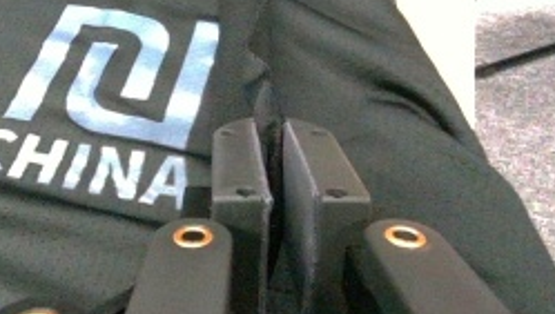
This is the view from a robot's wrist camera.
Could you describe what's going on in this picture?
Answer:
A dark gripper with two upright fingers is at a piece of black fabric, which has a shiny silver logo and lettering on it. The cloth is wrinkled and bunched up around the fingertips. A speckled grey surface shows at the right side.
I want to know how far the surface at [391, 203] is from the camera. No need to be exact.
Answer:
~15 cm
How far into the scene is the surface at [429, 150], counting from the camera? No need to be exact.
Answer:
~15 cm
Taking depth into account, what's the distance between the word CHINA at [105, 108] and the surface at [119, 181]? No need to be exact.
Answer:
~3 cm
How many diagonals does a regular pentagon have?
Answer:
A regular pentagon has five diagonals.
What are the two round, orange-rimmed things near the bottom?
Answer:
Fasteners or holes on the gripper.
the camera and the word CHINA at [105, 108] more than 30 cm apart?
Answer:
no
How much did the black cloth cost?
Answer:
Can't tell from the photo.
